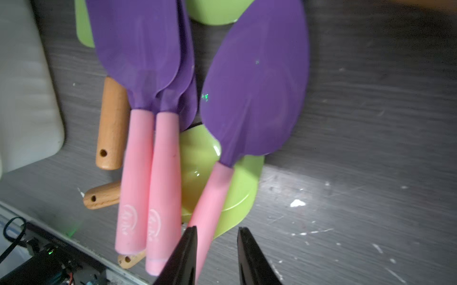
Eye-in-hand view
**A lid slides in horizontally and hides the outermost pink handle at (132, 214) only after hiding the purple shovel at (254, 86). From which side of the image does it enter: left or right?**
right

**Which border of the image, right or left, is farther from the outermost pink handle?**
right

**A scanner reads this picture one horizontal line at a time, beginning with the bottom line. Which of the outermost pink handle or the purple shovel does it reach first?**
the outermost pink handle

